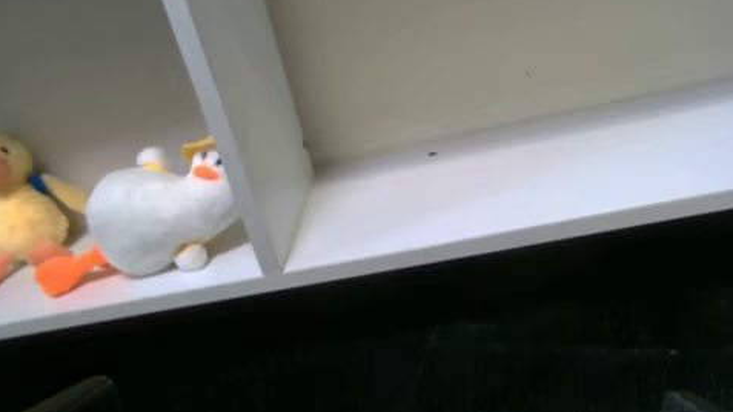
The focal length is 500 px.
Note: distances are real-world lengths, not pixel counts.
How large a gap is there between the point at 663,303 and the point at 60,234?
485 mm

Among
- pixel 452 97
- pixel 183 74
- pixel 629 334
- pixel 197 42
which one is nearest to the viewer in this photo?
pixel 197 42

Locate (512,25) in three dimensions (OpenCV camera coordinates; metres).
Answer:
(0.129, -0.160, 0.457)

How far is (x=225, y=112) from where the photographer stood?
0.274 metres

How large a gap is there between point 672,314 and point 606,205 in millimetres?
96

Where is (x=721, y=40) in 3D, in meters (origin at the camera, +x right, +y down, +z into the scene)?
(0.322, -0.150, 0.466)

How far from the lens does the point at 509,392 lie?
11.93 inches

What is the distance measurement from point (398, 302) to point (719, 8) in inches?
15.12

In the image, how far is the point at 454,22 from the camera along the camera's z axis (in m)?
0.454

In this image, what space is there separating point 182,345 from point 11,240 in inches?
6.56

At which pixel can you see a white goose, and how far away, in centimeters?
(157, 217), 33.3 centimeters

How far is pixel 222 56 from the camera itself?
11.37 inches

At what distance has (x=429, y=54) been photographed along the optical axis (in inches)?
18.27

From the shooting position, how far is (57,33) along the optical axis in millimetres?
420

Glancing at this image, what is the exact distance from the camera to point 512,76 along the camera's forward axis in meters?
0.475

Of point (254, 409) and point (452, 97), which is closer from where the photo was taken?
point (254, 409)

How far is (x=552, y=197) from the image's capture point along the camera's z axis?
332 millimetres

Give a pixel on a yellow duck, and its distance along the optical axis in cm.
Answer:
(8, 209), 41.6 cm

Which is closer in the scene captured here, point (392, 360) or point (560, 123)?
point (392, 360)
